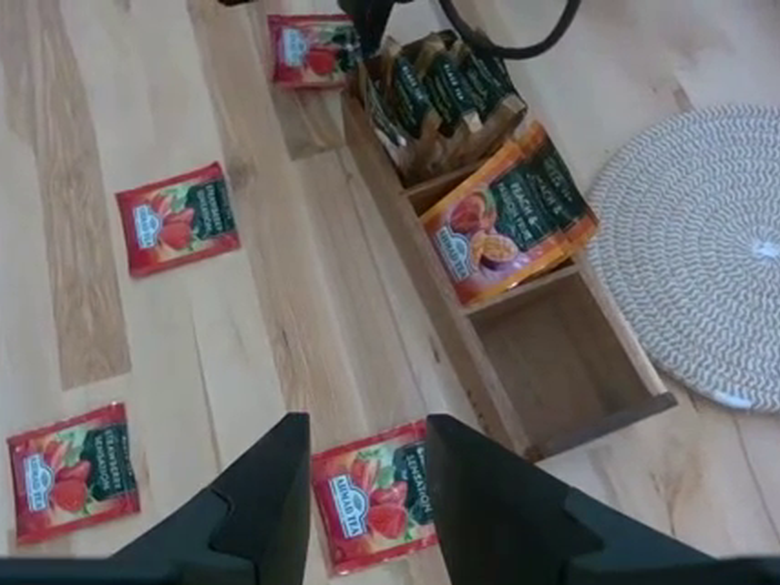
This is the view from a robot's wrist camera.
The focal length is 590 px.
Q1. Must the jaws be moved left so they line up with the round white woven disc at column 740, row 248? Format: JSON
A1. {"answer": false}

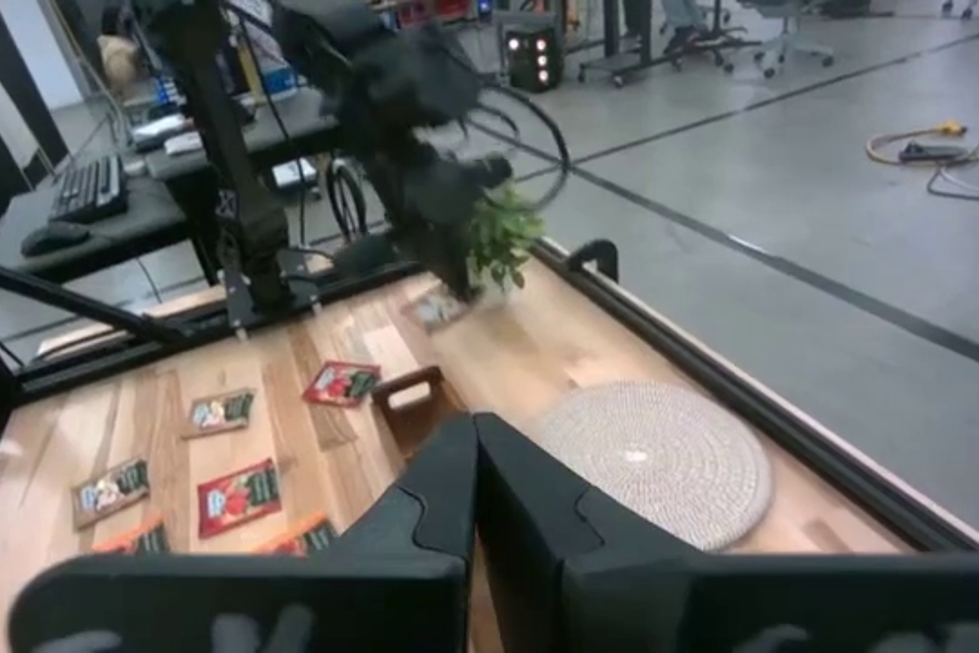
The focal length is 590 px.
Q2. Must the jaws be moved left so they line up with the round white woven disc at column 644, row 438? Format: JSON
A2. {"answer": false}

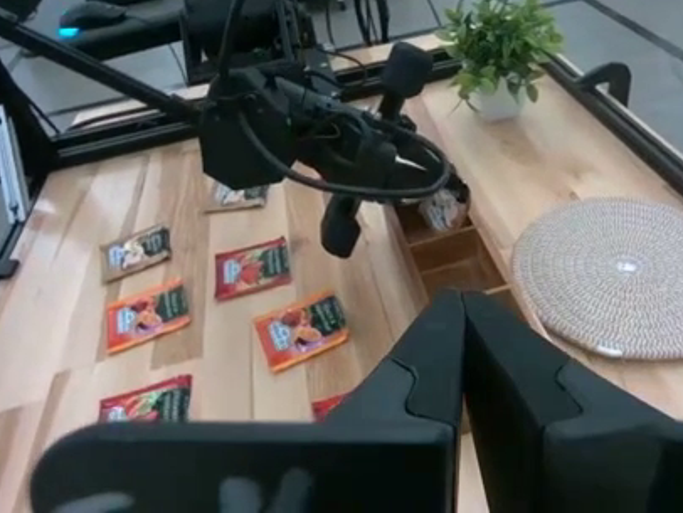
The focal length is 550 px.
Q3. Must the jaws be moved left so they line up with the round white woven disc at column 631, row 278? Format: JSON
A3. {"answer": false}

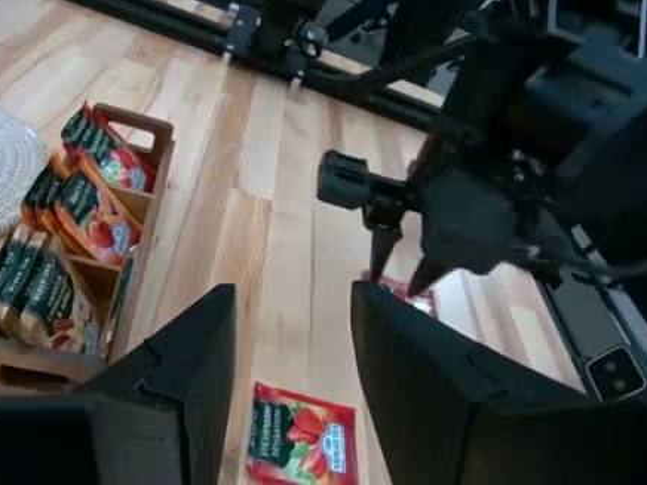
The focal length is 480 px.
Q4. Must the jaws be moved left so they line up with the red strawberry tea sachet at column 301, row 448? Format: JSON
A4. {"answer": false}

